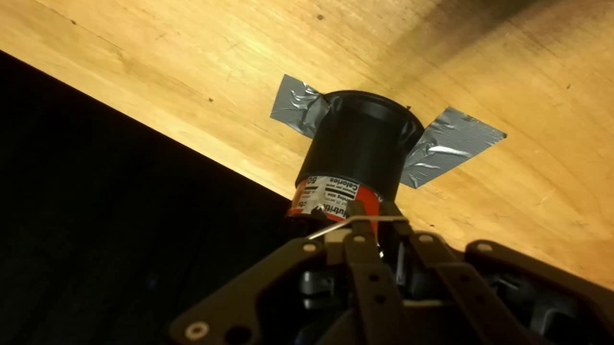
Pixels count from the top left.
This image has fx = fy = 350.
camera-to-label @ (331, 191) distance:
0.249 m
farther target (point (499, 233), point (487, 317)):
Point (499, 233)
point (480, 54) camera range:
0.204 m
direct distance point (499, 233)–the label @ (331, 191):
0.255 m
point (257, 163) minus point (474, 144) depth:
0.170 m
point (30, 215) camera depth:
0.549 m
Distance (point (257, 163), point (487, 317)):
0.386 m
